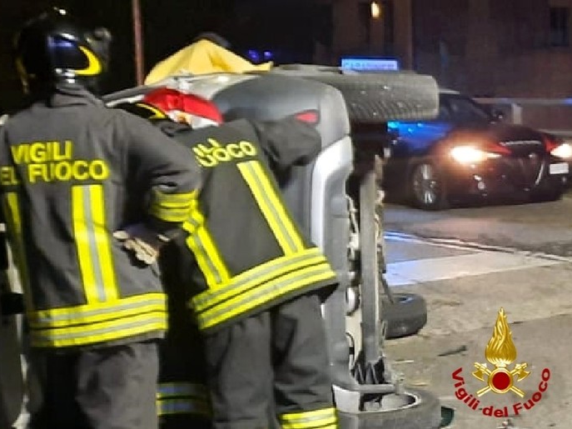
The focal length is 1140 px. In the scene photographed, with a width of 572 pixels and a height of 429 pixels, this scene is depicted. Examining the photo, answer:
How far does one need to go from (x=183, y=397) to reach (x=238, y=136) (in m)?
0.99

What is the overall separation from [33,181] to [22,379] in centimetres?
92

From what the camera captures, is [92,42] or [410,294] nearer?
[92,42]

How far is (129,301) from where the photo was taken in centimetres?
374

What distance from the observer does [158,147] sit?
369 centimetres

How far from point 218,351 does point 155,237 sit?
482 millimetres

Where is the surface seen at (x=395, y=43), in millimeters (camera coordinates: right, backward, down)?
(3065, -31887, -4759)

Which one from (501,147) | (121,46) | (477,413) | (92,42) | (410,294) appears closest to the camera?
(92,42)

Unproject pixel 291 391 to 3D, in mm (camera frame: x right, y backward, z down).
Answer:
(21, -4035, 623)

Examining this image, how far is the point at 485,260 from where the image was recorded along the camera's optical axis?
1007 centimetres

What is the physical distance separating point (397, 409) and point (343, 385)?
0.45 meters

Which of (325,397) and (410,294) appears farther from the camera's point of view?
(410,294)

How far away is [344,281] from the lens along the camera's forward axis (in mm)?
4441

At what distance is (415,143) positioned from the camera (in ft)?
47.1

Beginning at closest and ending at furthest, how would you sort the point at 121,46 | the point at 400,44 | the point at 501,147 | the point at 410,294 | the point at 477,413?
the point at 477,413
the point at 410,294
the point at 501,147
the point at 121,46
the point at 400,44

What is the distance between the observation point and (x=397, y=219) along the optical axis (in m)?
13.4

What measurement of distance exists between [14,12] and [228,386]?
22.5 meters

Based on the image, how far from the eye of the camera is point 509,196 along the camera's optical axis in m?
14.3

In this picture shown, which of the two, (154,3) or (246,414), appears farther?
(154,3)

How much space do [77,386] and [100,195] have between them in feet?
2.07

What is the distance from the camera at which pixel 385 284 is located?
19.6 feet

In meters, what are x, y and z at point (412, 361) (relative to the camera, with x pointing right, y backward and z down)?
(0.75, -6.76, 0.87)

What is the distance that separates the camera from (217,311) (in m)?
3.94
